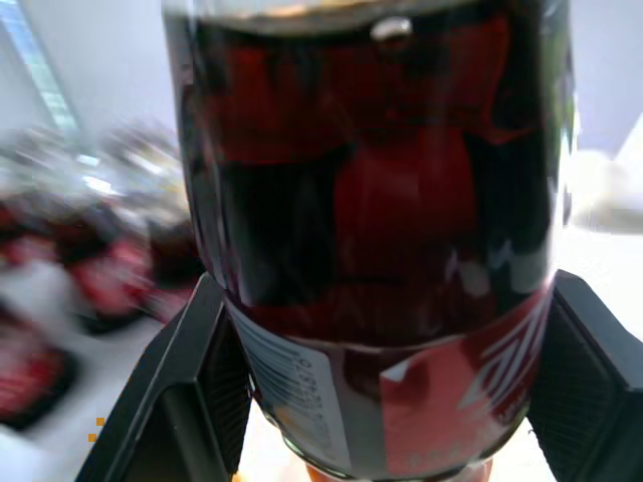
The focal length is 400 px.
depth to the spot at pixel column 504, row 405: 6.2 centimetres
depth to the spot at pixel column 467, row 463: 6.5 centimetres
depth to the spot at pixel column 571, row 290: 6.7 centimetres
depth to the spot at pixel column 542, row 403: 6.8 centimetres
depth to the spot at pixel column 327, row 461: 6.5 centimetres
depth to the spot at pixel column 241, row 351: 6.6 centimetres
the spot at pixel column 150, row 372 depth from viewpoint: 5.9 centimetres
est. distance the spot at pixel column 241, row 351 to the spot at pixel column 150, row 372: 1.5 centimetres
